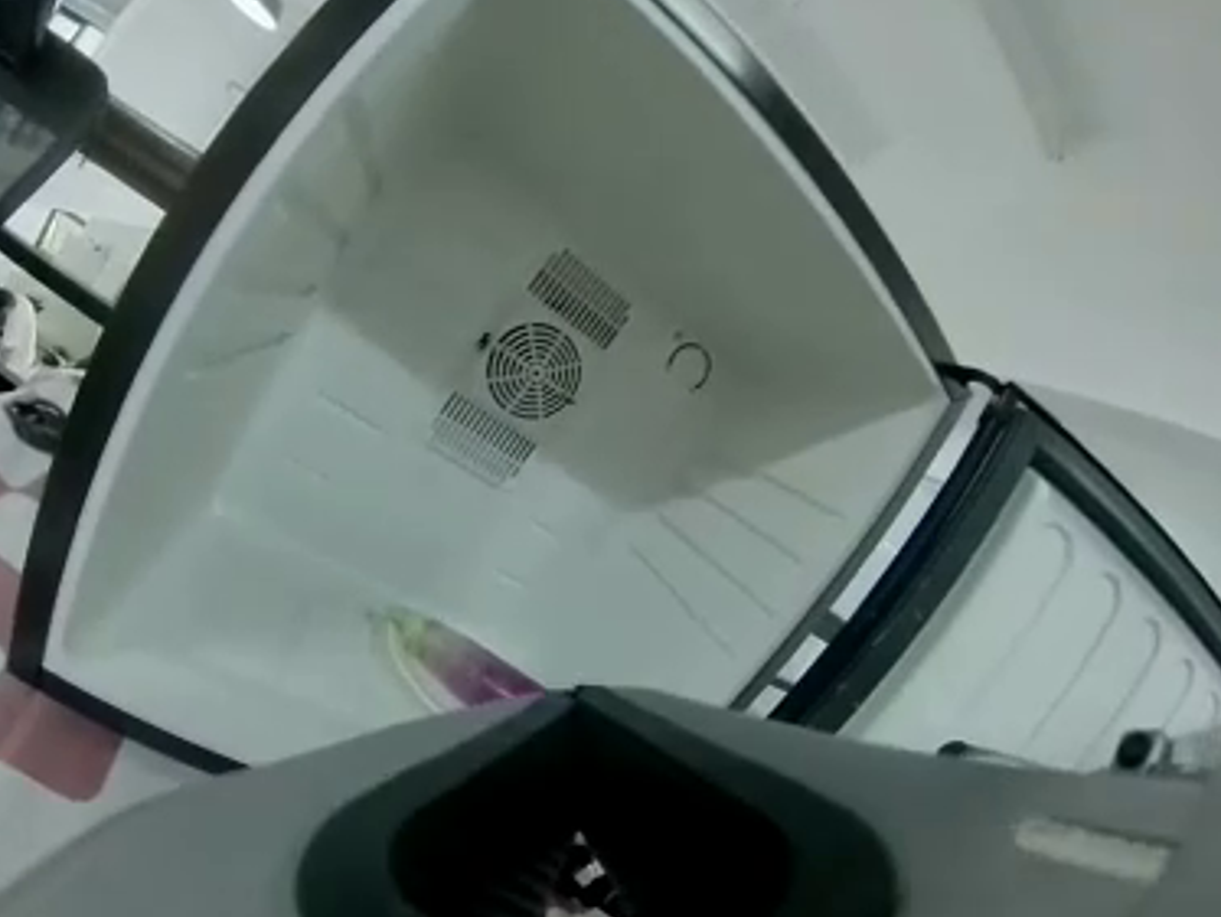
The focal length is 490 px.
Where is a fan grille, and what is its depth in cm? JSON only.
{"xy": [533, 360], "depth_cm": 41.0}
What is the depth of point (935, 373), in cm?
27.5
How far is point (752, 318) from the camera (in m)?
0.377
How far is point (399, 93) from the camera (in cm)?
20.9
